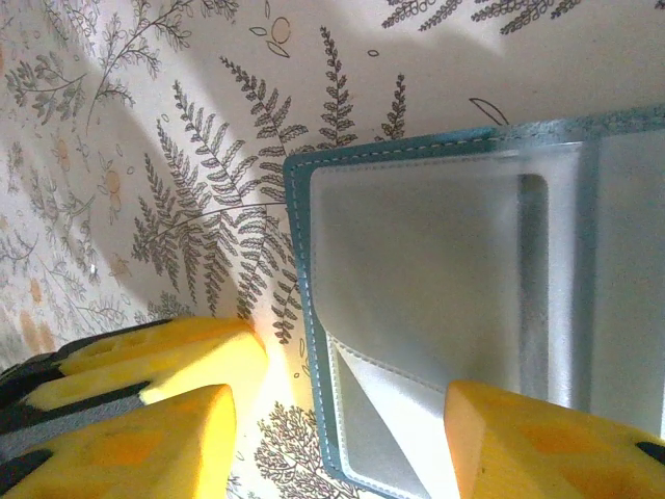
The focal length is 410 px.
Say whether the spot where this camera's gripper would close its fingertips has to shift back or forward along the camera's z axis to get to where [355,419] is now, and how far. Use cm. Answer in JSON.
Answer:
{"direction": "forward", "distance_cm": 3.0}

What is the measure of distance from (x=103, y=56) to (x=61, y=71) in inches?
1.85

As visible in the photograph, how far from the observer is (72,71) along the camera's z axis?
0.664 ft

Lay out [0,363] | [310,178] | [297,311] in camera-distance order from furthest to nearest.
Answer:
[0,363] → [297,311] → [310,178]

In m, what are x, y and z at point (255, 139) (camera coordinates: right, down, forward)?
(-0.026, -0.036, 0.133)

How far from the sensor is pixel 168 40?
151 mm

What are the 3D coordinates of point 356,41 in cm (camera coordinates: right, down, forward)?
(0.6, -5.4, 10.5)

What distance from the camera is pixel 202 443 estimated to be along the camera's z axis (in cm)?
7.3

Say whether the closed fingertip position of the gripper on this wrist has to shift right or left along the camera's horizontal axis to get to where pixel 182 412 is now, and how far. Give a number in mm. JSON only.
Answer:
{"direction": "left", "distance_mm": 30}

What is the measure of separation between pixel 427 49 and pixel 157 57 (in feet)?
0.375

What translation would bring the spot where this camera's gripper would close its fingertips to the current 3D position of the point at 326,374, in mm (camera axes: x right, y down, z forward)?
(-4, 4, 34)

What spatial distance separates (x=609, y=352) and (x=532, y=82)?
56 mm

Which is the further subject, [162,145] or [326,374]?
[162,145]

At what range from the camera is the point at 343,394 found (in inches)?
4.89

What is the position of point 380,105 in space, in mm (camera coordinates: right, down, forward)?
(12, -37, 104)

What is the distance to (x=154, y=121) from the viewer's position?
0.545 ft

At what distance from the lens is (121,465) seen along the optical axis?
6.2cm

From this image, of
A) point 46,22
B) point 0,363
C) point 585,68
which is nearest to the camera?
point 585,68

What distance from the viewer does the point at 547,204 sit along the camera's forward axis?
78 millimetres

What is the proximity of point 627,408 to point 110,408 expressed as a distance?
0.380ft

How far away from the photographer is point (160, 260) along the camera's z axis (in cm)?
18.4

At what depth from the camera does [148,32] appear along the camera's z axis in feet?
0.518

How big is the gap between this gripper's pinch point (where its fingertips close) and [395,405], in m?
0.024

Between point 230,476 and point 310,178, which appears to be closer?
point 310,178

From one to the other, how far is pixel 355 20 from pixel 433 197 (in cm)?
5.2

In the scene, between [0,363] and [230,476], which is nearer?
[230,476]

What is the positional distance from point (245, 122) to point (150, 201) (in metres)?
0.073
